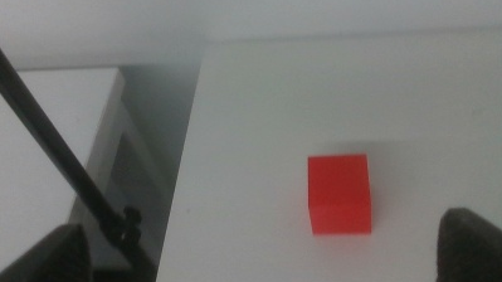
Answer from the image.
Question: Width of the red cube @ (340, 199) please. Answer in a sentence.
Answer: The estimated width of the red cube @ (340, 199) is 0.047 m.

Question: What distance separates the red cube @ (340, 199) from the camera? Answer in a sentence.
Answer: The camera's distance to the red cube @ (340, 199) comes out to 0.448 m.

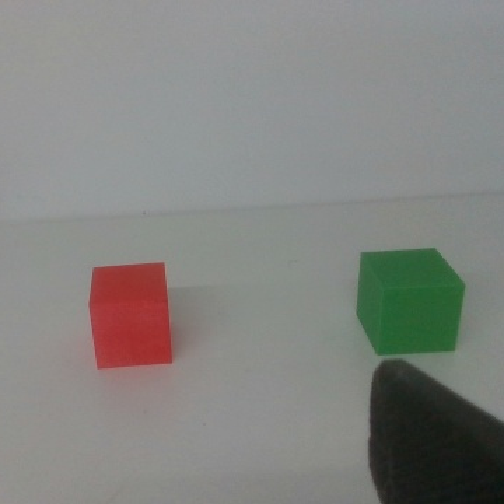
Question: Width of the green cube @ (409, 282) please. Answer in a sentence.
Answer: The estimated width of the green cube @ (409, 282) is 0.067 m.

Question: What distance separates the green cube @ (409, 282) from the camera? Answer in a sentence.
Answer: The camera's distance to the green cube @ (409, 282) comes out to 0.389 m.

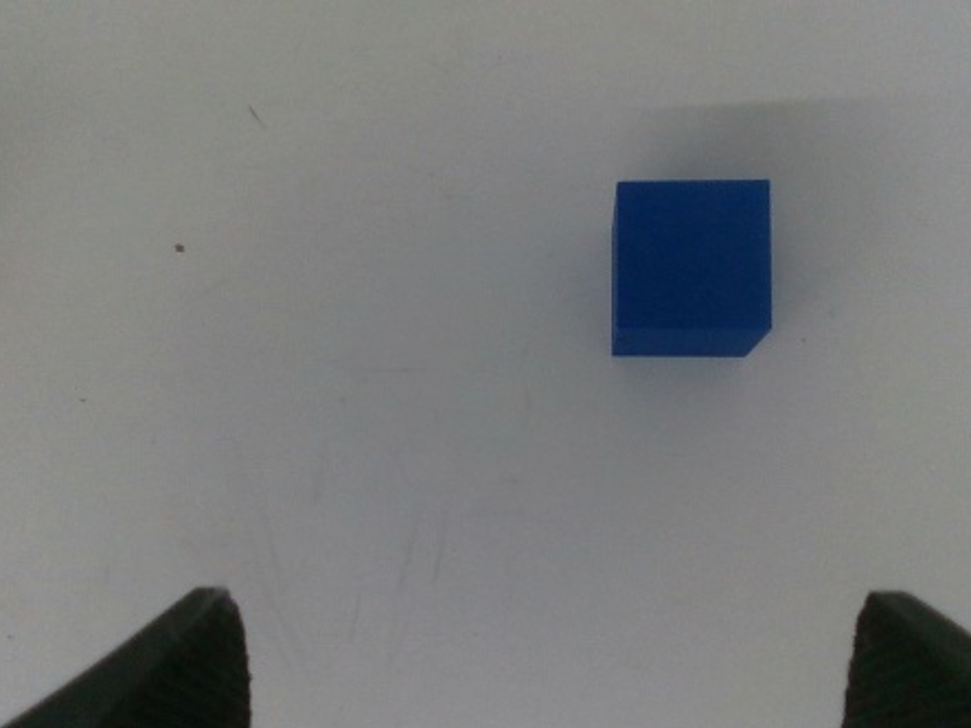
Question: Width of the small dark blue cube @ (693, 233) please. Answer in a sentence.
Answer: The estimated width of the small dark blue cube @ (693, 233) is 0.047 m.

Question: What distance separates the small dark blue cube @ (693, 233) from the camera? Answer in a sentence.
Answer: The camera's distance to the small dark blue cube @ (693, 233) comes out to 0.310 m.

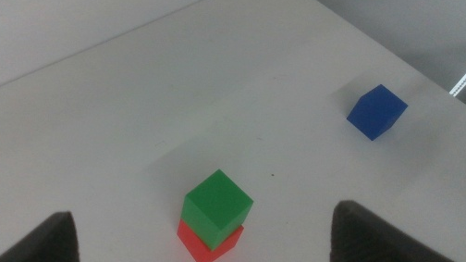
Question: What distance separates the small dark blue cube @ (379, 108) from the camera? Answer in a sentence.
Answer: The camera's distance to the small dark blue cube @ (379, 108) comes out to 0.594 m.

